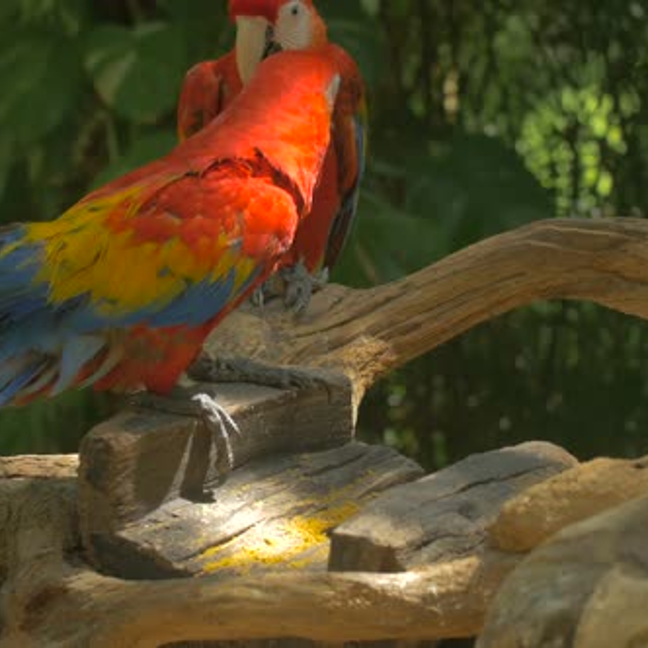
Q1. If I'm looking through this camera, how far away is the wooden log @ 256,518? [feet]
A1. Around 7.8 feet

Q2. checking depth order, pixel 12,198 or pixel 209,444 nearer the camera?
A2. Pixel 209,444

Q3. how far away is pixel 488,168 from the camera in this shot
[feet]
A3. Around 11.0 feet

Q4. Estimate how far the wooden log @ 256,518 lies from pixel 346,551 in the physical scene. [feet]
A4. Around 0.7 feet

